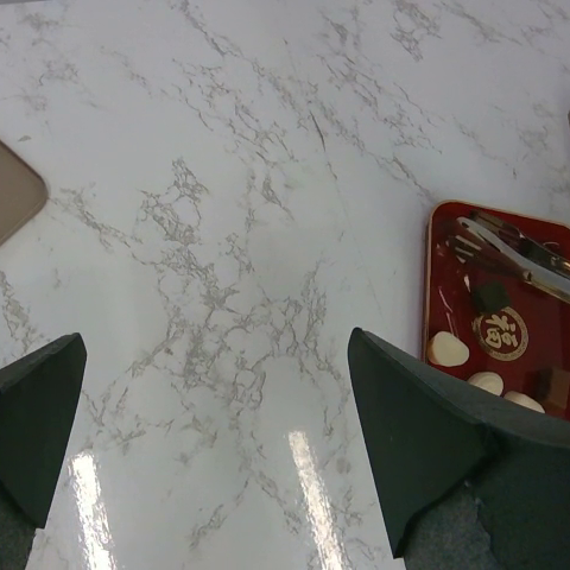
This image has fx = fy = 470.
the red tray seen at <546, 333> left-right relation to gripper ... right
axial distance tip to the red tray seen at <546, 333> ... 16.8 cm
